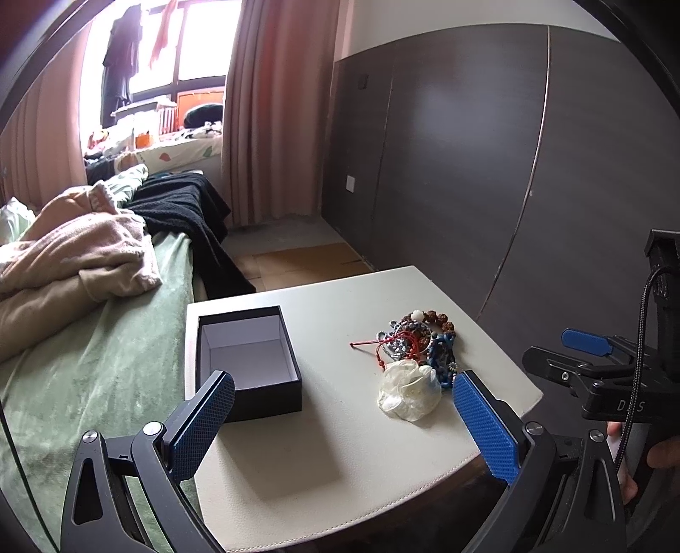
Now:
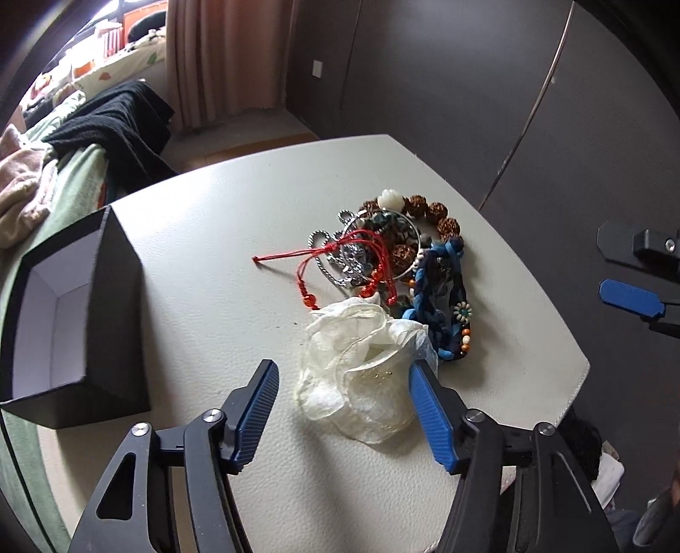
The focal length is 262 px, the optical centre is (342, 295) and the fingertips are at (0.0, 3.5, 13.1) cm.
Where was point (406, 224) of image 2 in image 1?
[424, 327]
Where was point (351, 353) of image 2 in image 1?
[404, 379]
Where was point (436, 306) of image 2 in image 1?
[440, 365]
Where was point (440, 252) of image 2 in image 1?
[441, 339]
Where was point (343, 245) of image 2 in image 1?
[395, 339]
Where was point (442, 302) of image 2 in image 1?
[442, 363]
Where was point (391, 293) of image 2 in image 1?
[418, 359]
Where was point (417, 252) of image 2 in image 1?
[430, 340]
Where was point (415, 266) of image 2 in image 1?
[429, 346]
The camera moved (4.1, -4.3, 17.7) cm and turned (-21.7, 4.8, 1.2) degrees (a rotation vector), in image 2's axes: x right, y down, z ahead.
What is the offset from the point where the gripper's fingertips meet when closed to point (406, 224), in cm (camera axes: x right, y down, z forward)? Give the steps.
Same point in image 1: (424, 327)
Lens distortion: small
Corrected for the turn = (424, 327) rotated by (21.7, -4.8, -1.2) degrees = (402, 225)
Disparity in x = 402 - 406 = -4 px, too small to triangulate
Estimated depth ≈ 16.2 cm
Right of the camera ≈ 4.1 cm
Down from the camera ≈ -4.6 cm
Offset = (right, down, depth) - fingertips = (4.1, -4.6, 16.2) - (0.0, 3.5, 13.1) = (4.1, -8.1, 3.1) cm
Would the fingertips close on that exact spot? no
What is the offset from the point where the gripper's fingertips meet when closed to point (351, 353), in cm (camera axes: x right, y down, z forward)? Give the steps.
Same point in image 1: (404, 379)
Lens distortion: too large to triangulate
Estimated depth ≈ 11.7 cm
Right of the camera = (x - centre x) * depth / focal length = (351 - 342) * 11.7 / 262 = 0.4 cm
Down from the camera = (y - centre y) * depth / focal length = (353 - 295) * 11.7 / 262 = 2.6 cm
Offset = (right, down, depth) - fingertips = (0.4, 2.6, 11.7) - (0.0, 3.5, 13.1) = (0.4, -0.9, -1.4) cm
Would the fingertips close on that exact spot? maybe
